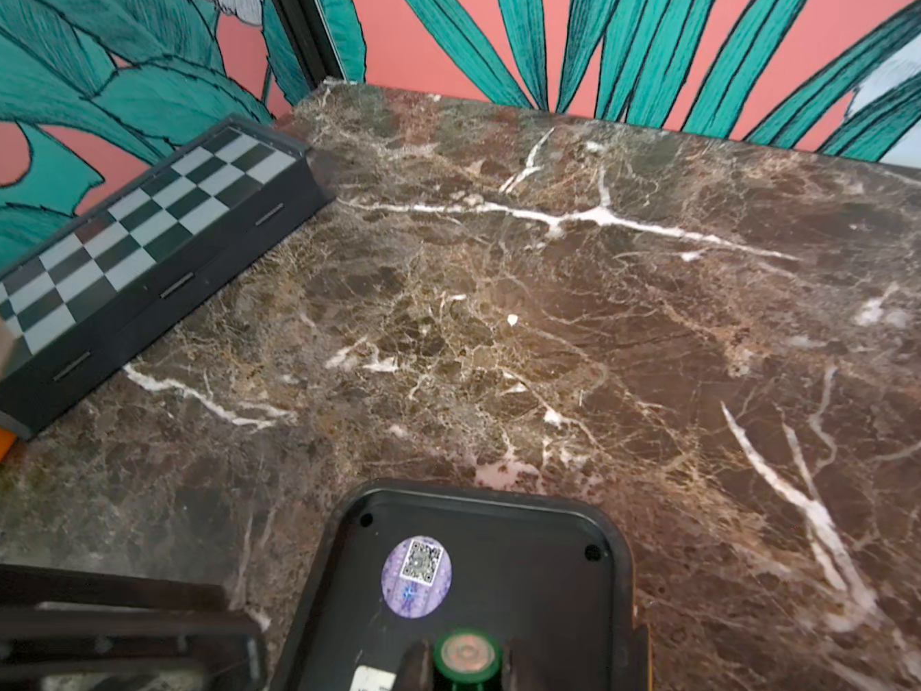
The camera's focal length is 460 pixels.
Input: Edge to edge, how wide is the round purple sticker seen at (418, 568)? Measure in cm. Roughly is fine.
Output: 2 centimeters
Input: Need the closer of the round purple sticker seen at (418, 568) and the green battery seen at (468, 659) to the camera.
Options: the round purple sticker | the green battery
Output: the green battery
